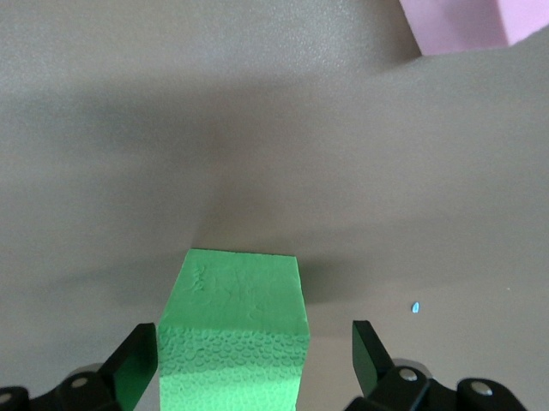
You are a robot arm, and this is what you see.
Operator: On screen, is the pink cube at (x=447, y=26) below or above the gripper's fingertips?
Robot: In the photo, the pink cube at (x=447, y=26) is above the gripper's fingertips.
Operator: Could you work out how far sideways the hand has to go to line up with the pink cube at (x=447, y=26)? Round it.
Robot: My estimate is 7 centimetres right.
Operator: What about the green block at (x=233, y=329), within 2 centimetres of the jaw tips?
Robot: No
